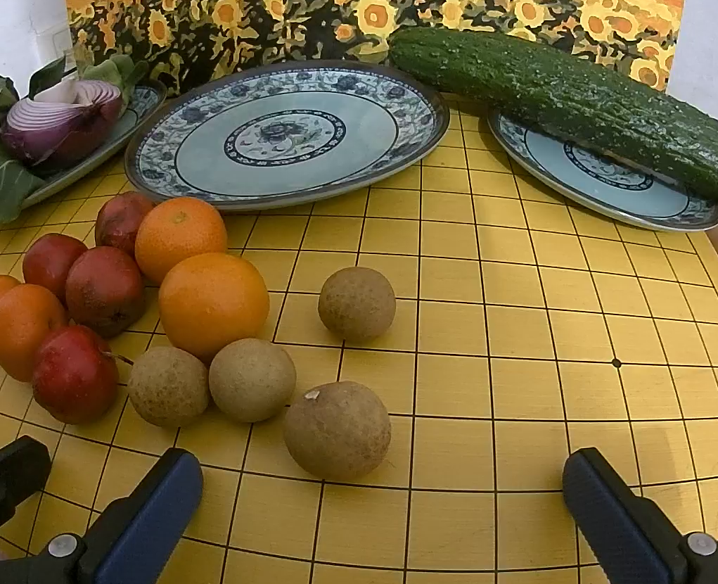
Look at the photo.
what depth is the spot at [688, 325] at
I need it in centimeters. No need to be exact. 14cm
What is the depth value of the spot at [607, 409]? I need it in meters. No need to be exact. 0.12m
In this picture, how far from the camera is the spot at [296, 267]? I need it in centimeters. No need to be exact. 16cm
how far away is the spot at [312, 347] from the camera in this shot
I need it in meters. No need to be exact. 0.14m
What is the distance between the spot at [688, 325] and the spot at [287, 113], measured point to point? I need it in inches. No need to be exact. 10in
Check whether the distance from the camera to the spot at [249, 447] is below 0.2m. Yes
